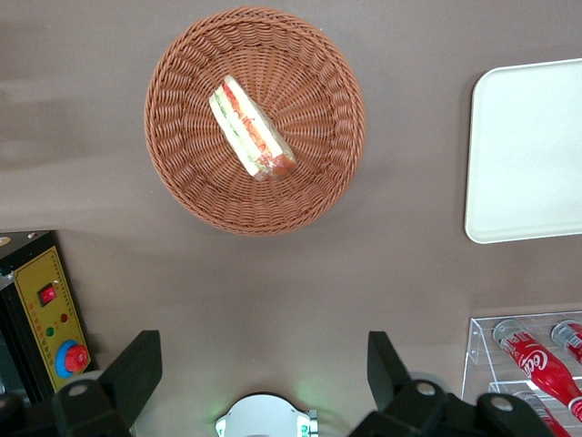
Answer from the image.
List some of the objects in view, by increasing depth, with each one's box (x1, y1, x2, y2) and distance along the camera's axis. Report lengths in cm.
wrapped sandwich: [209, 76, 297, 181], 40.6 cm
brown wicker basket: [145, 7, 365, 235], 48.7 cm
black and yellow machine: [0, 231, 95, 404], 51.7 cm
red soda bottle: [493, 320, 582, 422], 52.7 cm
white tray: [466, 59, 582, 243], 54.4 cm
clear plastic bin: [462, 311, 582, 437], 66.5 cm

